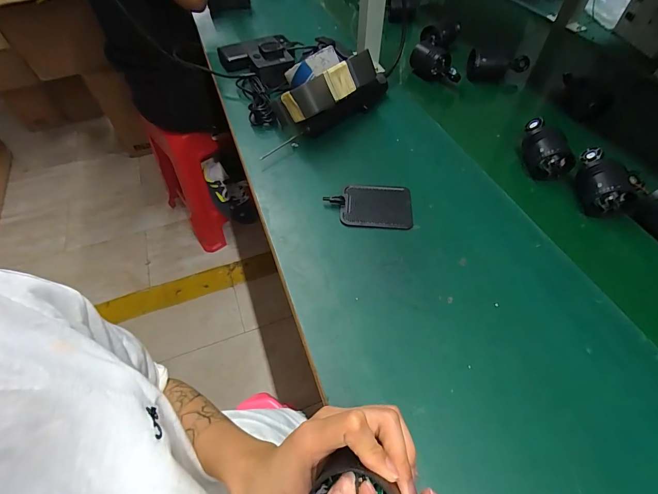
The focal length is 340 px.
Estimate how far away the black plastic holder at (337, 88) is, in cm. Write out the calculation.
Edge pixels: (282, 123), (378, 73)
Physical size ≈ 18.4 cm
Size in the image = √((378 − 282)² + (123 − 73)²) = 108 px
Distance from the camera = focal length × physical size / size in the image = 340 × 18.4 / 108 = 57.9 cm
